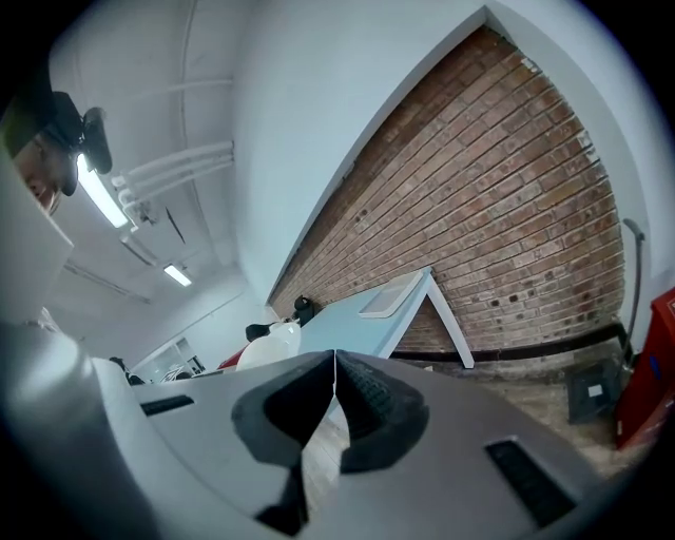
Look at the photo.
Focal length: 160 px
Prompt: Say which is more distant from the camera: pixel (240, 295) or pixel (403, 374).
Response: pixel (240, 295)

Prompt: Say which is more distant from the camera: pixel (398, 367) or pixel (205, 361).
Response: pixel (205, 361)

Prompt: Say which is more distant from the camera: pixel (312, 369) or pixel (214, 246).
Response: pixel (214, 246)

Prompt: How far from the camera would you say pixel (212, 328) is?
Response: 11 feet

